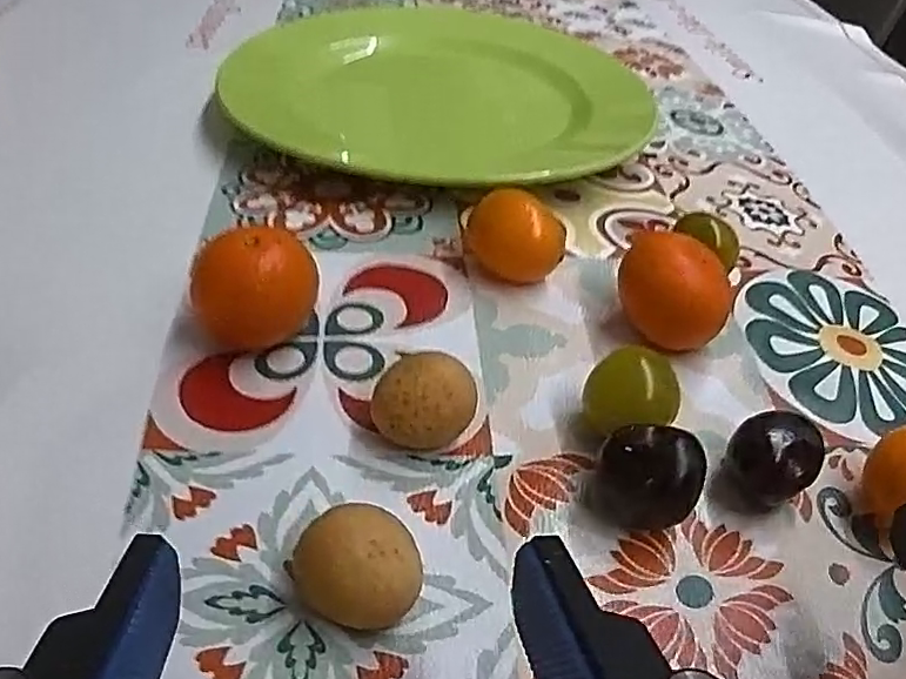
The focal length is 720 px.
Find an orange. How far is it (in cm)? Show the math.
Location: (252, 280)
Opposite edges: (189, 287), (317, 287)
Span in the image = 317 - 189 = 128 px
Real span ≈ 3.8 cm
Depth = focal length × real span / span in the image = 720 × 3.8 / 128 = 21.4 cm
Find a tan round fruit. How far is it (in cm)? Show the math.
Location: (356, 571)
Opposite edges: (301, 537), (417, 595)
Span in the image = √((417 - 301)² + (595 - 537)²) = 130 px
Real span ≈ 2.8 cm
Depth = focal length × real span / span in the image = 720 × 2.8 / 130 = 15.5 cm
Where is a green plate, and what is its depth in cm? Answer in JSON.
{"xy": [396, 94], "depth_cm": 34.5}
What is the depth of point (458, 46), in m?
0.388
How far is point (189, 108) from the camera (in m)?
0.351
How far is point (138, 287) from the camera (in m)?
0.248
